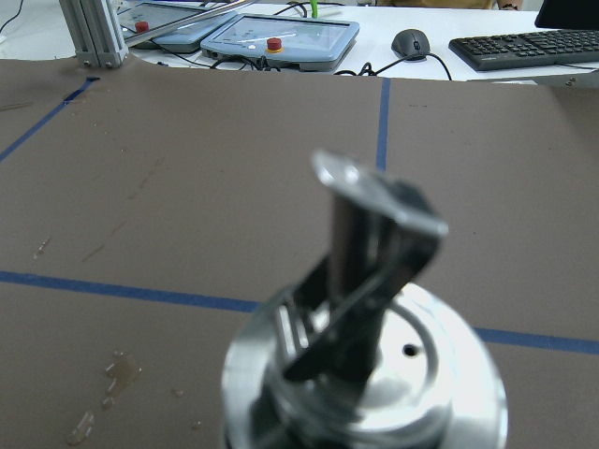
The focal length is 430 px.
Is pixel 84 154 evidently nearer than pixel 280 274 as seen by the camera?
No

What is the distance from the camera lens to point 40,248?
0.356m

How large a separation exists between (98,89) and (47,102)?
6.5cm

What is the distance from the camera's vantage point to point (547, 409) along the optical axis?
0.820 ft

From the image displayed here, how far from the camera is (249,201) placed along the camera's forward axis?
1.306ft

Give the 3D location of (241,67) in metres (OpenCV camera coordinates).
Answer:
(-0.117, -0.305, 0.850)

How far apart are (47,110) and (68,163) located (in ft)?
0.452

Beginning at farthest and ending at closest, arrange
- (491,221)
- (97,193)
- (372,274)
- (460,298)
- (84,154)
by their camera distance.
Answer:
(84,154)
(97,193)
(491,221)
(460,298)
(372,274)

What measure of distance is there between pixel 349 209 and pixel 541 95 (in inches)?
19.67

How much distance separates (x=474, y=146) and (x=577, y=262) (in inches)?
6.74

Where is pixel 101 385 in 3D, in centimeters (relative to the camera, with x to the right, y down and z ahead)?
(-12.2, 10.0, 26.5)

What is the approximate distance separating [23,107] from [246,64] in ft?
1.412

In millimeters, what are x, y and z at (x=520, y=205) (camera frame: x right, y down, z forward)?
(197, -16, 387)

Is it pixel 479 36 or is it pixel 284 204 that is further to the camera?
pixel 479 36

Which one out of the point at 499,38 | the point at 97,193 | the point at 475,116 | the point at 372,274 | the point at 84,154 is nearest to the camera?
the point at 372,274

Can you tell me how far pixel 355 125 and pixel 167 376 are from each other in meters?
0.341

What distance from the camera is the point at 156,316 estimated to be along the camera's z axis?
0.303 metres

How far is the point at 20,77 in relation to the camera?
2.023ft

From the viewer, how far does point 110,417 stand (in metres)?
0.250

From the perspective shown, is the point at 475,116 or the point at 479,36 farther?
the point at 479,36

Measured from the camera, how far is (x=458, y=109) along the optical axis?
1.713 ft

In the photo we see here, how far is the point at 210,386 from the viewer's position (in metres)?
0.264

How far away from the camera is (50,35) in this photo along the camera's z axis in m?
1.049
